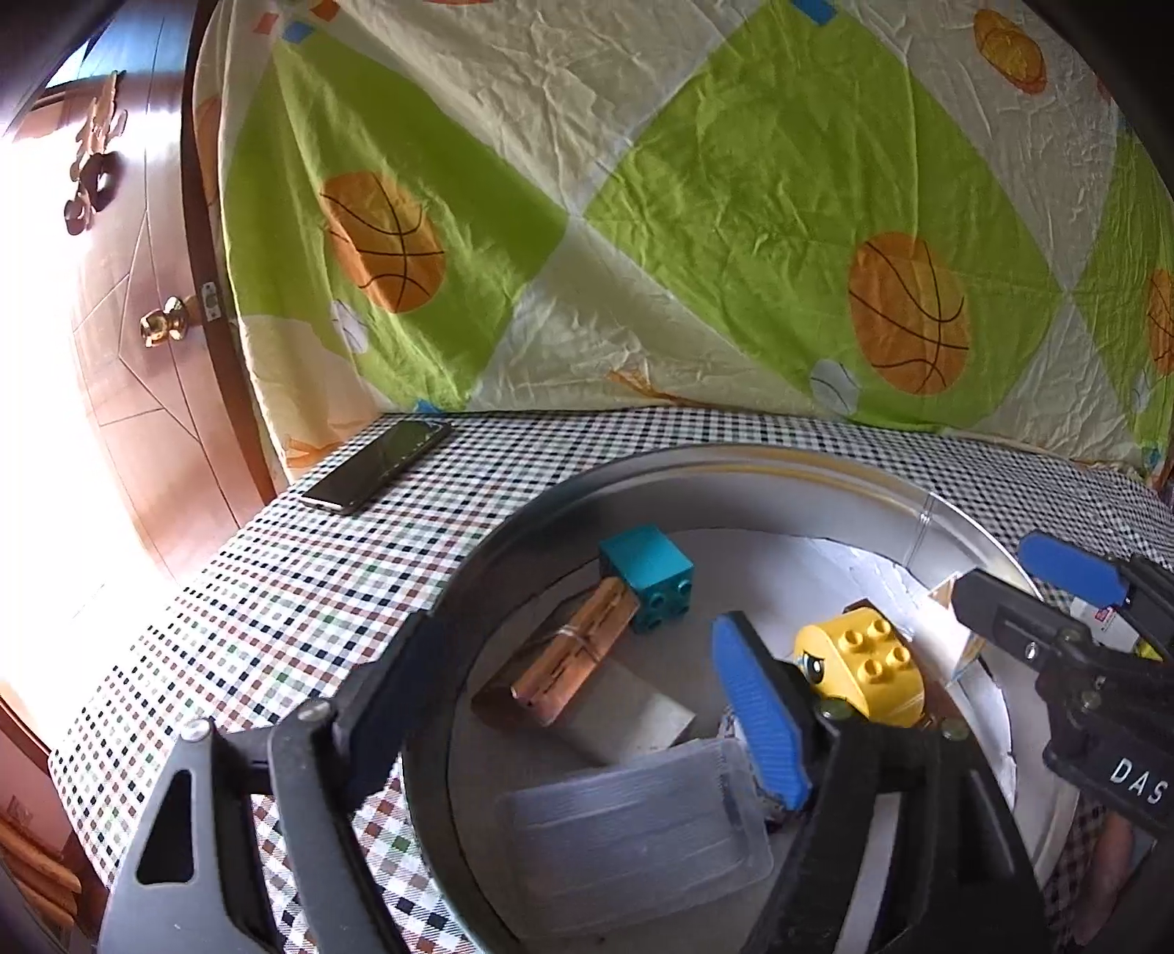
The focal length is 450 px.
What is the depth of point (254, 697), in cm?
18.5
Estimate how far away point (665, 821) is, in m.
0.109
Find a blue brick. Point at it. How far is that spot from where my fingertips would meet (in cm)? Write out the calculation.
Where the fingertips would meet: at (573, 619), depth ≈ 13.1 cm
Blue brick: at (637, 555), depth ≈ 20.9 cm
Forward = object depth - fingertip depth = 20.9 - 13.1 = 7.8 cm
Right of the fingertips ≈ 3.0 cm
Down from the fingertips ≈ -1.0 cm
Distance = sqrt(forward^2 + right^2 + down^2) = sqrt(7.8^2 + 3.0^2 + (-1.0)^2) = 8.4 cm
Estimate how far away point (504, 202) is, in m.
0.342
